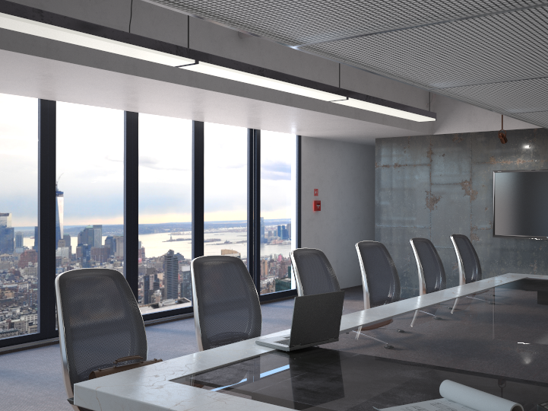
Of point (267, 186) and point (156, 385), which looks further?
point (267, 186)

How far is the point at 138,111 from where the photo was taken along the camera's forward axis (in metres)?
7.77

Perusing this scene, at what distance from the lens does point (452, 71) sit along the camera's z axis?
418 centimetres

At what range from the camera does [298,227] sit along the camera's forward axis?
10.7m

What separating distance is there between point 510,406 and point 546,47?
2069mm

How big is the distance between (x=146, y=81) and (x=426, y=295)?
9.78ft

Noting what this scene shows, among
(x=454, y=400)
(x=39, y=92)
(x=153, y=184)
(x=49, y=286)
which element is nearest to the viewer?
(x=454, y=400)

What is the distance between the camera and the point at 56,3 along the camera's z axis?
4.98 meters

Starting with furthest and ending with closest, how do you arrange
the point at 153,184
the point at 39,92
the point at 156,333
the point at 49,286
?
the point at 153,184
the point at 156,333
the point at 49,286
the point at 39,92

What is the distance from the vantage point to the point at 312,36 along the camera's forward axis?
131 inches

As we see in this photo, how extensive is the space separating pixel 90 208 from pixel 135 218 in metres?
0.67

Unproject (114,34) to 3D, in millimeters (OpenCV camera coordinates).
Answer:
(-963, -1030, 4072)

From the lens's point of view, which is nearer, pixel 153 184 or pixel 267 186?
pixel 153 184

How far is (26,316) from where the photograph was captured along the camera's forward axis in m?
6.98

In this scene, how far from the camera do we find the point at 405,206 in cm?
1058

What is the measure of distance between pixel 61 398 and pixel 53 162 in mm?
2898

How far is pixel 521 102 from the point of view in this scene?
546cm

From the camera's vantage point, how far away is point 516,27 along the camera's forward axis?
3.12 m

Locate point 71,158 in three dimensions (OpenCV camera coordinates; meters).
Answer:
(-2.22, -0.51, 7.40)

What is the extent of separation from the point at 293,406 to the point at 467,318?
2220 millimetres

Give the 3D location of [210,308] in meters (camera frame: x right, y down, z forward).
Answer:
(-0.38, 0.61, 3.99)

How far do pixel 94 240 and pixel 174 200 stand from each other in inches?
52.3
